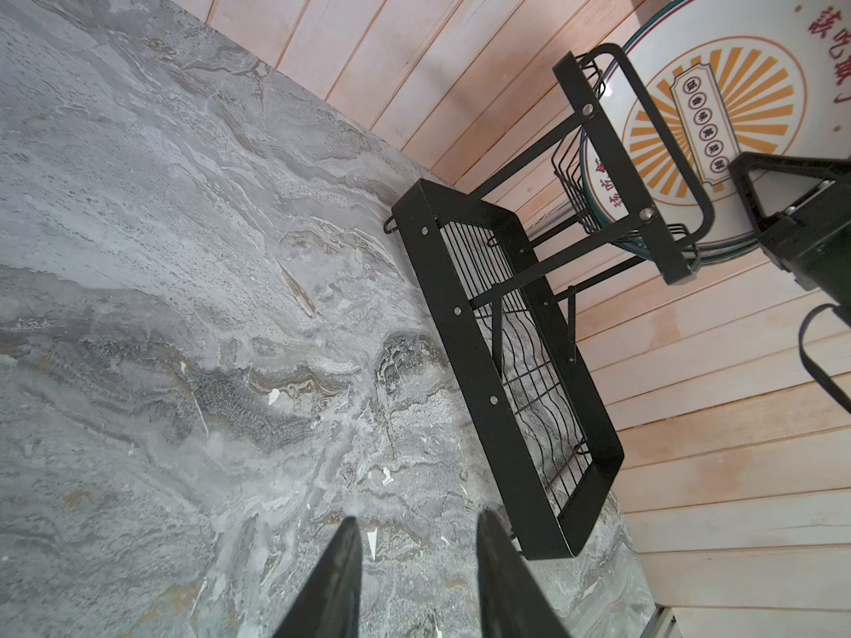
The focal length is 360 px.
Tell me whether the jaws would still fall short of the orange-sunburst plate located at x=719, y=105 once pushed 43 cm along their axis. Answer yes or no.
No.
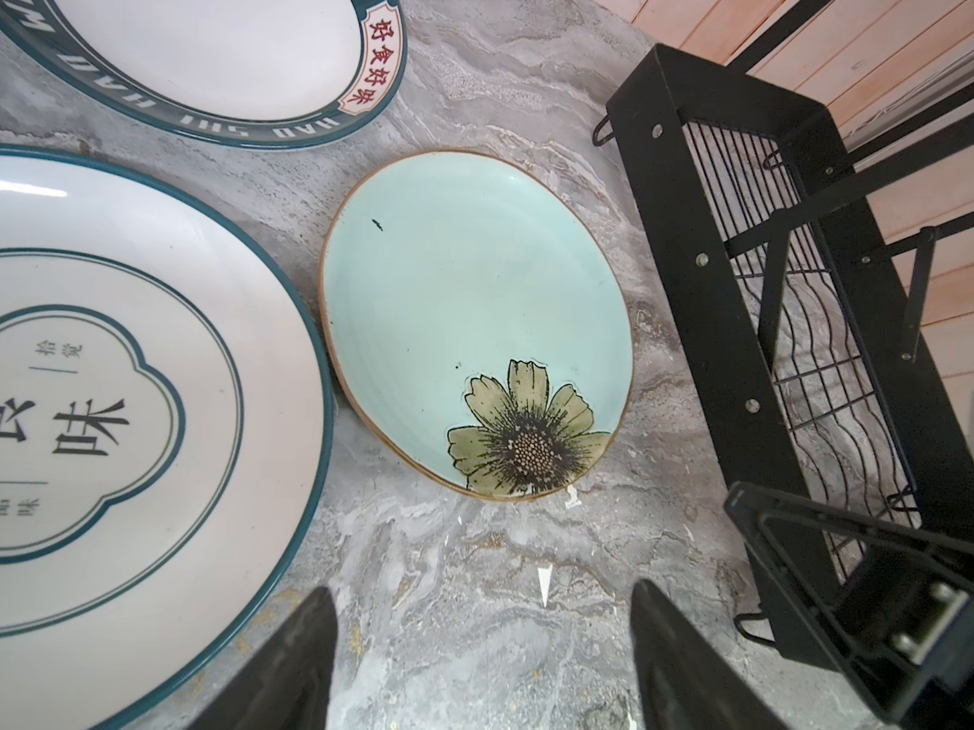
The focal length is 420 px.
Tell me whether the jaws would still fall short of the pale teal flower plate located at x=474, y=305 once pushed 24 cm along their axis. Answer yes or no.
No.
